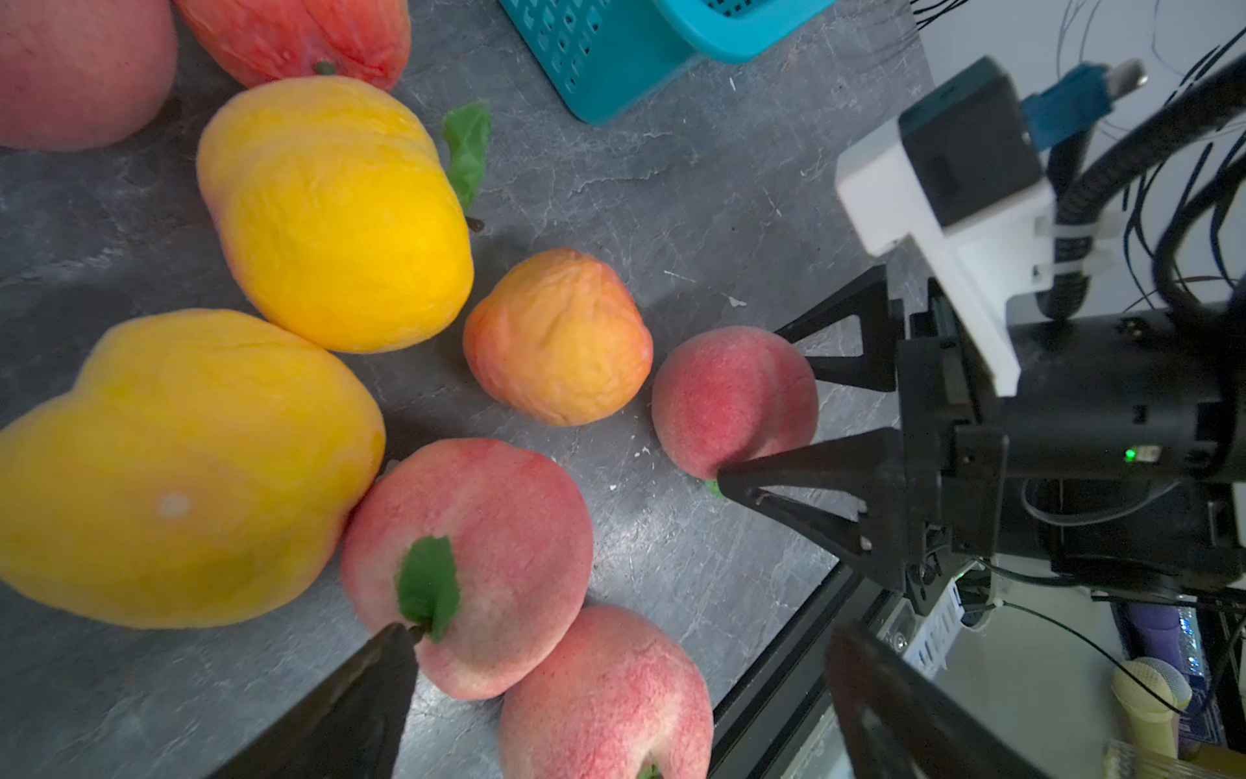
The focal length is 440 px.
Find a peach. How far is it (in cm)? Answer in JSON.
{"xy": [477, 493], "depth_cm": 13.0}
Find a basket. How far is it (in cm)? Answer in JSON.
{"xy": [612, 50], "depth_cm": 18.3}
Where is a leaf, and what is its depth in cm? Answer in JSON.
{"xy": [469, 125], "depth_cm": 15.2}
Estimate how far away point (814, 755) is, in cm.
27.0
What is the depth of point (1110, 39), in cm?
41.5
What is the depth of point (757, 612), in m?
0.27
